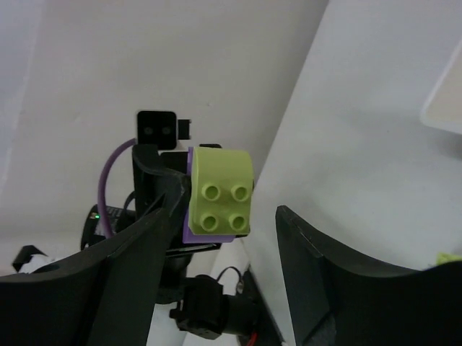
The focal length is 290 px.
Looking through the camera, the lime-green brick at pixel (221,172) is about 5.8 in away.
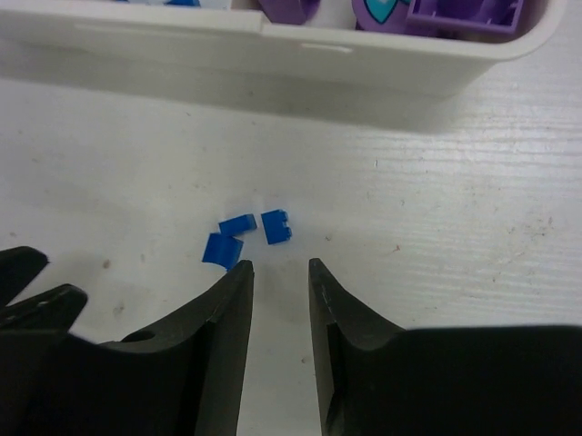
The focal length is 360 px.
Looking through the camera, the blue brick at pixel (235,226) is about 7.1 in away.
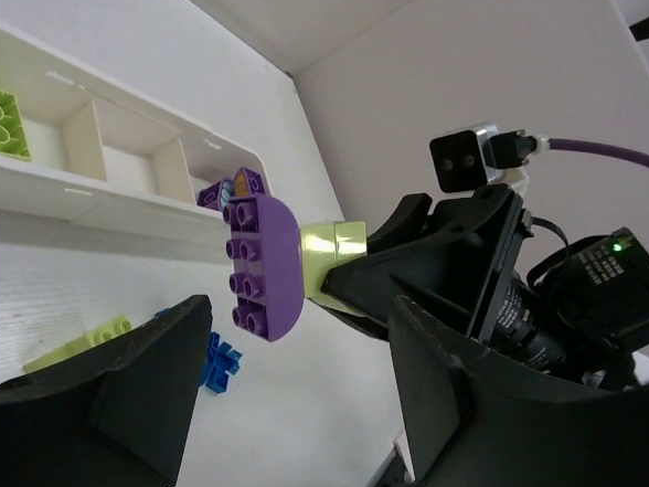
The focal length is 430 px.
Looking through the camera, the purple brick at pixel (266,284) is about 7.1 in away.
